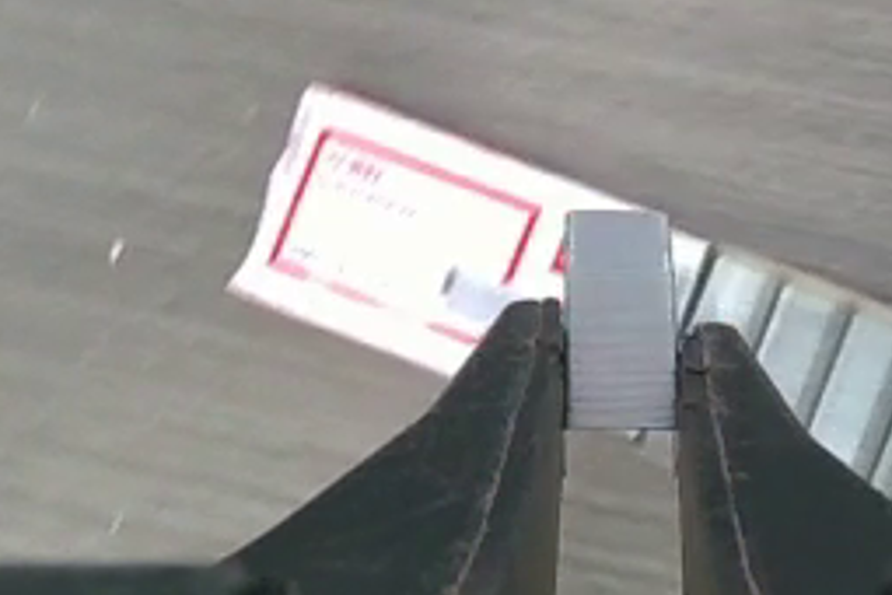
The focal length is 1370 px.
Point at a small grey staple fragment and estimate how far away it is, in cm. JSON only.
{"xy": [620, 292], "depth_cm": 14.6}
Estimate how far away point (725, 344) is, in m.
0.136
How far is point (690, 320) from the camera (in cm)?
24.4
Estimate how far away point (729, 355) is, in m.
0.131
